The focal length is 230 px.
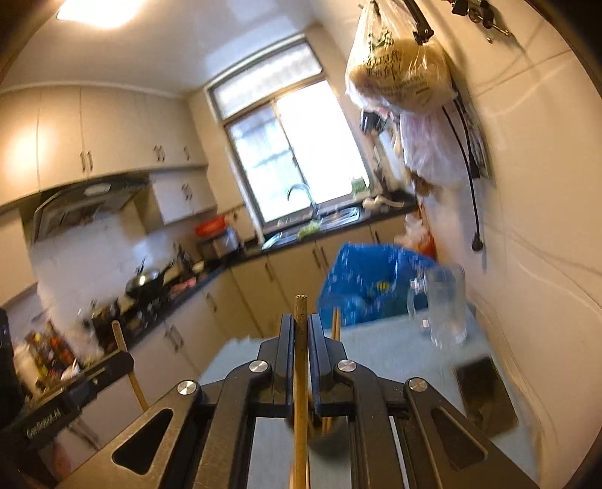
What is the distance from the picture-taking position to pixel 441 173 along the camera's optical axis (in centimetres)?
48.6

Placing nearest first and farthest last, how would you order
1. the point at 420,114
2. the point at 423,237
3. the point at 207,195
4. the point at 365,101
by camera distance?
the point at 420,114, the point at 365,101, the point at 423,237, the point at 207,195

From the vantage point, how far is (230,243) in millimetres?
1745

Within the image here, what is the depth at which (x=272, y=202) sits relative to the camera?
7.160 ft

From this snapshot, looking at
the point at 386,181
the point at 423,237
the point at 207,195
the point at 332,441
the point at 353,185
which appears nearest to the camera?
the point at 332,441

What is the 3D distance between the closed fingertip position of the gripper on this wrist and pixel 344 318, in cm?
67.0

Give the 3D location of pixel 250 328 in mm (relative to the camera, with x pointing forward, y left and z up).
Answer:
(1807, 380, -563)

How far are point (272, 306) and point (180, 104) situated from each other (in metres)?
2.196

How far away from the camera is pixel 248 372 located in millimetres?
74

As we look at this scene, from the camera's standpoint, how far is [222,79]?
1.758 metres

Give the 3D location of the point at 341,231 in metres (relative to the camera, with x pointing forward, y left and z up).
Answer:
(1.429, -0.278, 0.180)

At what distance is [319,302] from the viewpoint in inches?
30.77

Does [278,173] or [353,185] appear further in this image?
[278,173]

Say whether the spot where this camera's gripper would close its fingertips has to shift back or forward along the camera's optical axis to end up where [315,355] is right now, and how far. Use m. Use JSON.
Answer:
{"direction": "back", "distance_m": 0.040}

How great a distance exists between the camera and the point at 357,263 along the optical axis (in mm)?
794

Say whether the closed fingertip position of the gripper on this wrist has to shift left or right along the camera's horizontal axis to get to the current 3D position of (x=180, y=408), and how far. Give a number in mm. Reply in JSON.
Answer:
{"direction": "left", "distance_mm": 37}

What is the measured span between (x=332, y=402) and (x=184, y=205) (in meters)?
2.021

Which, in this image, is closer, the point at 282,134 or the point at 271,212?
the point at 282,134

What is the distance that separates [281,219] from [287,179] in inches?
15.02

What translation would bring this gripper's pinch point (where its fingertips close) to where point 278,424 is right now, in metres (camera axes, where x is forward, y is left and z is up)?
(0.218, 0.035, -0.270)

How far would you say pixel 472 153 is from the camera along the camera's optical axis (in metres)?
0.367

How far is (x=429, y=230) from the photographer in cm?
110.6

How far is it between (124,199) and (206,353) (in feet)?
3.926

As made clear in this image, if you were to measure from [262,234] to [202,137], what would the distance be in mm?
1226

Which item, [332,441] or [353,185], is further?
[353,185]

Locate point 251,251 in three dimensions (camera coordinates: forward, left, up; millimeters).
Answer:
(1788, 358, 68)

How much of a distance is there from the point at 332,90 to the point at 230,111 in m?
1.061
